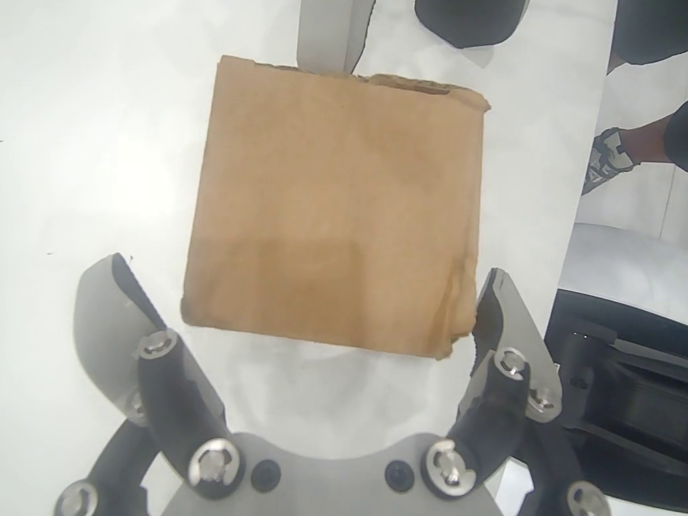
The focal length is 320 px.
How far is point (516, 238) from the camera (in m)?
0.177
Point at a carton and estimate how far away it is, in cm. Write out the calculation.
Pixel: (333, 207)
Opposite edges: (322, 342), (359, 77)
Span in pixels = √((359 - 322)² + (342 - 77)²) = 268 px
True span ≈ 8.7 cm
Distance from the camera = focal length × true span / span in pixels = 320 × 8.7 / 268 = 10.4 cm
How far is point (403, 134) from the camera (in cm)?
10.2
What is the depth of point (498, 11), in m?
0.153
